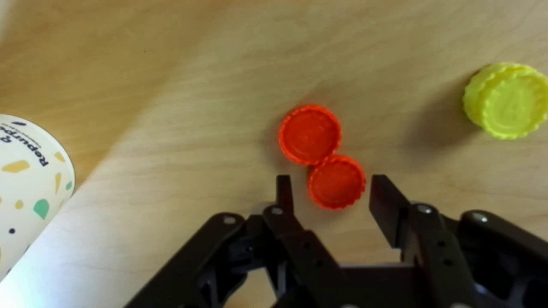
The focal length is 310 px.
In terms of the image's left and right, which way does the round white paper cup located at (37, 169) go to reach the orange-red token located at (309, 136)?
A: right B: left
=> A
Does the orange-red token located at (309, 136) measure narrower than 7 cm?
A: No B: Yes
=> B
